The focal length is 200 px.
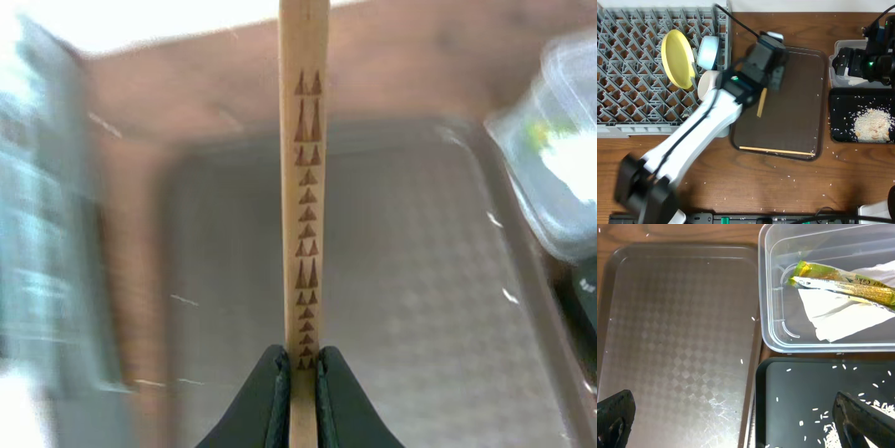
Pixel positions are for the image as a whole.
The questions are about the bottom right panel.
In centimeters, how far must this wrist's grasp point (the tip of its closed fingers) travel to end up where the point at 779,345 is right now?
17.1

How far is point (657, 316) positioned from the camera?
33.8 centimetres

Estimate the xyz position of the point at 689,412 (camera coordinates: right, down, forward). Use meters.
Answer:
(-0.090, 0.123, 0.317)

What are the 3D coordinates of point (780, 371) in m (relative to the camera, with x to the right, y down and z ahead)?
(0.048, 0.051, 0.291)

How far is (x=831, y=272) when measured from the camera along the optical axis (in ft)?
0.884

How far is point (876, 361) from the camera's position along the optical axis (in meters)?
0.266

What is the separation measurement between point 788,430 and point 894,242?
281 mm

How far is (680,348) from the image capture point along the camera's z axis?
0.326 metres

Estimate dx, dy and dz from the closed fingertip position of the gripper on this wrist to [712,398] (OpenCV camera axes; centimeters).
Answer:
(-4.6, 6.3, 21.6)

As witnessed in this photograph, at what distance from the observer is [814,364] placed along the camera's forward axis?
28.2 centimetres

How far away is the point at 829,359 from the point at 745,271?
0.572 ft

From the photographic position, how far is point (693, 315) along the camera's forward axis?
0.323 metres

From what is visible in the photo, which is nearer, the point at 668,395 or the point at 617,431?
the point at 617,431

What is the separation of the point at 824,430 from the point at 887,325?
0.157 meters

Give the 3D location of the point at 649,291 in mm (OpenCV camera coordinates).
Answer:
(-171, -80, 344)

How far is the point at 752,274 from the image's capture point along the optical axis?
1.002 ft

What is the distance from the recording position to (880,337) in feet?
0.861

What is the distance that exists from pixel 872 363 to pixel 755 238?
0.780 feet

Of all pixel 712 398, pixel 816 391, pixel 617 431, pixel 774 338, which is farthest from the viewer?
pixel 712 398

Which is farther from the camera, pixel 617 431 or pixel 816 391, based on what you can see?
pixel 816 391

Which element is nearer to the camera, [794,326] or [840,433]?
[840,433]

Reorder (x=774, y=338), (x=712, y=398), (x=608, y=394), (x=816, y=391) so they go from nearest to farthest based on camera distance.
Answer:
(x=774, y=338) < (x=816, y=391) < (x=712, y=398) < (x=608, y=394)

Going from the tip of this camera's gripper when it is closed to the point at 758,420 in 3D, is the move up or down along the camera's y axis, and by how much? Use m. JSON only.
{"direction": "down", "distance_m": 0.086}

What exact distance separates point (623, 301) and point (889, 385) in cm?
43.3

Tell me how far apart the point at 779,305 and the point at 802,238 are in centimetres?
9.6

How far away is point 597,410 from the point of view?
0.238 ft

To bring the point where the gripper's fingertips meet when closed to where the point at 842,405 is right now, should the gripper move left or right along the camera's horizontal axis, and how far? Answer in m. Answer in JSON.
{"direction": "right", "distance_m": 0.048}
